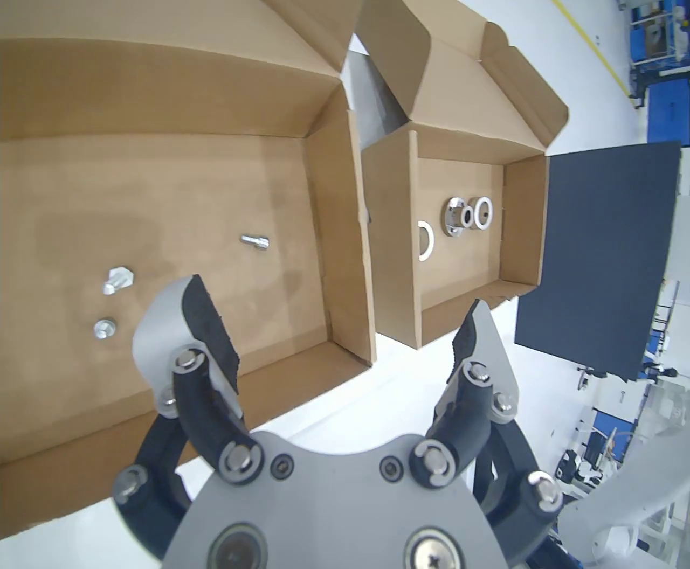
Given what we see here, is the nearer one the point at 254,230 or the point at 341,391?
the point at 254,230

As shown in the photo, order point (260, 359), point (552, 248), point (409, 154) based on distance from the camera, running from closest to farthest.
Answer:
point (409, 154) → point (260, 359) → point (552, 248)

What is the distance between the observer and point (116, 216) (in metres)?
0.17

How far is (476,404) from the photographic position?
0.07 metres

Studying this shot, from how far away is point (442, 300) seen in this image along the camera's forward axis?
15.35 inches

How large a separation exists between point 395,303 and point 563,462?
24.441ft

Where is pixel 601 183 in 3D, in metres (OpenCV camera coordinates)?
(0.833, -0.327, 0.745)

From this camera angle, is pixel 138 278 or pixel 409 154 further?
pixel 409 154

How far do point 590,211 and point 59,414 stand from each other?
1.24m

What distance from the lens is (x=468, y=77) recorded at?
1.100 feet

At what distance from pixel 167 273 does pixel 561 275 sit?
117.0 centimetres

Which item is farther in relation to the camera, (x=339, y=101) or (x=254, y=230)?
(x=254, y=230)

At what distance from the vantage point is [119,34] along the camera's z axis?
112mm

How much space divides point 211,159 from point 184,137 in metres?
0.02

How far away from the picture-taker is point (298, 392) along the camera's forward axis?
0.21 metres

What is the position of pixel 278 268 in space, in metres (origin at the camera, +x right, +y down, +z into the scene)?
(-0.053, -0.017, 0.239)

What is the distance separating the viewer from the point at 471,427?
0.07 metres

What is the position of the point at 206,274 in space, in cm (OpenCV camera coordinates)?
(-10.5, -1.0, 20.6)

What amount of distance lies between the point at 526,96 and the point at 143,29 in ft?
1.64

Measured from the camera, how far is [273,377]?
0.757 feet

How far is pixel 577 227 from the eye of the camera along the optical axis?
0.82m

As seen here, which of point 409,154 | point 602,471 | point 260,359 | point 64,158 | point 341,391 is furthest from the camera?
point 602,471

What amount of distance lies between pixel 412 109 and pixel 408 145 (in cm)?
3.1
